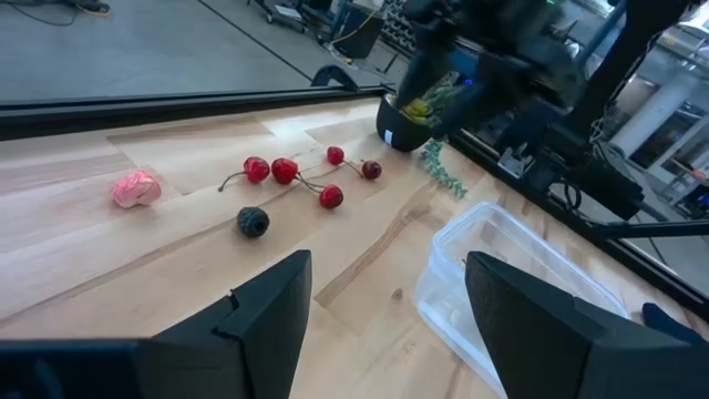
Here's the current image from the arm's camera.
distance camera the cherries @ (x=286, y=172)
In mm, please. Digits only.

359

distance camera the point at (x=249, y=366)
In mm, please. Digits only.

61

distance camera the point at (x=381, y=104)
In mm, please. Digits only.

571

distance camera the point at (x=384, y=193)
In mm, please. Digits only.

446

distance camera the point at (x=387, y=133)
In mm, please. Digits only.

569

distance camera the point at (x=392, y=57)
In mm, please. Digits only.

3689

